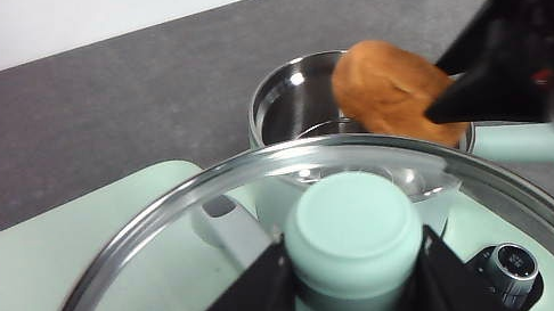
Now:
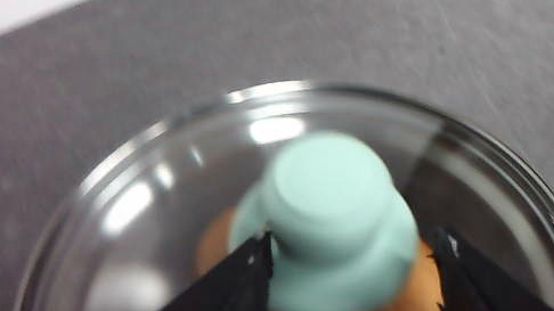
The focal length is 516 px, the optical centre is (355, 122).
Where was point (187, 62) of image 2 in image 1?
[281, 53]
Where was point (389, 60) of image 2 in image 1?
hidden
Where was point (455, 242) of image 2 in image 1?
on the gripper
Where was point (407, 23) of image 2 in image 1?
[430, 45]
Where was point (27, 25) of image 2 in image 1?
[179, 20]
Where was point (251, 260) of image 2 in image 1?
on the gripper
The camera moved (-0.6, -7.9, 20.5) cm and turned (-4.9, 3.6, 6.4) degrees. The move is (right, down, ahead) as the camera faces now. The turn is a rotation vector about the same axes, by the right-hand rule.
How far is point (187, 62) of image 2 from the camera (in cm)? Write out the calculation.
Same point in image 1: (281, 53)
Lens distortion: small
Without the rotation = (281, 53) rotated by (4.9, -3.6, -6.4) degrees = (236, 17)
Disparity in x = 236 - 187 = 49 px
Pixels from centre = 236 - 355 = -119 px
Depth = (focal length · move right - pixels from centre · move ahead) / disparity = (516 · (-0.6) - (-119) · 20.5) / 49 = (-309.6 - (-2439.5)) / 49 = 2129.9 / 49 = 43.5 cm
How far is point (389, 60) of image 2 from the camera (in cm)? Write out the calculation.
Same point in image 1: hidden, so can't triangulate
Depth ≈ 44.5 cm
